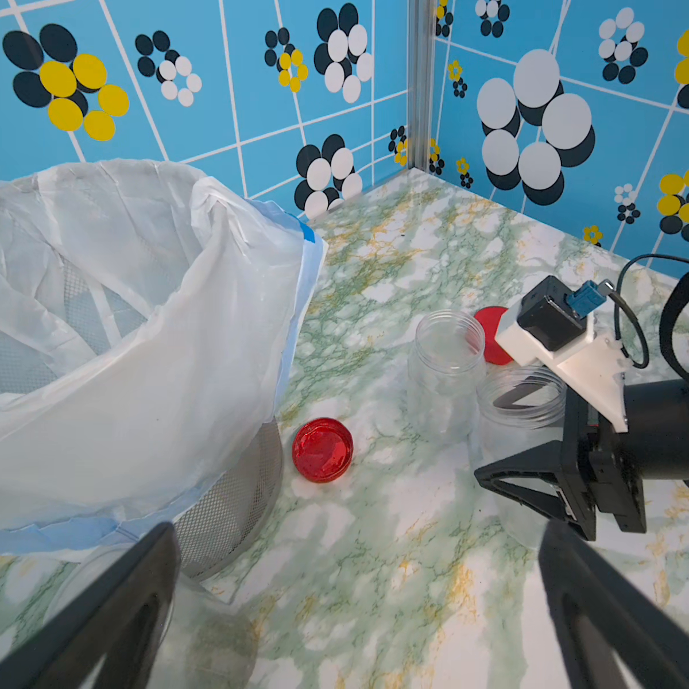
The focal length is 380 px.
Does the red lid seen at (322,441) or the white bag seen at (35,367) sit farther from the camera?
the red lid
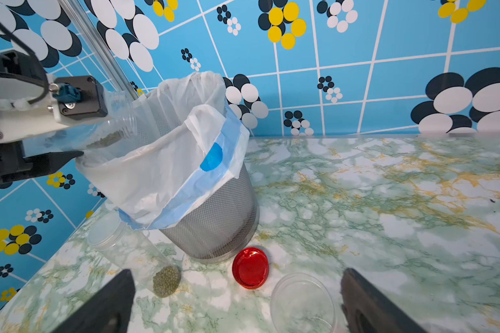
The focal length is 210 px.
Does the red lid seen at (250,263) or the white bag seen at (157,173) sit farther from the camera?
the red lid
